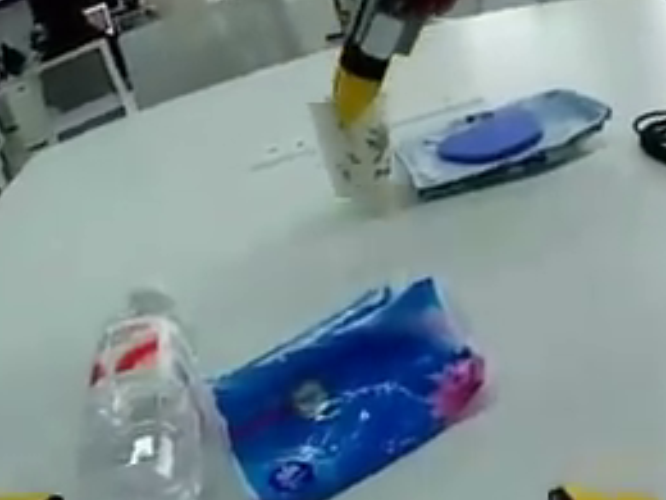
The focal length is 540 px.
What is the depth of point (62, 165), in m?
0.92
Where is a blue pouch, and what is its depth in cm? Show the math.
Position in the image: (382, 375)
Edges: (240, 458), (458, 333)
Size in pixels = √((458 − 240)² + (458 − 333)²) = 251 px
Physical size ≈ 12.7 cm
Distance from the camera = focal length × physical size ÷ size in pixels = 540 × 12.7 ÷ 251 = 27.3 cm
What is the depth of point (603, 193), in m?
0.38
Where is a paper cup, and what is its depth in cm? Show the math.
Position in the image: (354, 150)
Edges: (320, 153), (387, 144)
Size in pixels = √((387 − 320)² + (153 − 144)²) = 68 px
Physical size ≈ 5.3 cm
Distance from the camera = focal length × physical size ÷ size in pixels = 540 × 5.3 ÷ 68 = 42.1 cm
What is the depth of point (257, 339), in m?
0.35
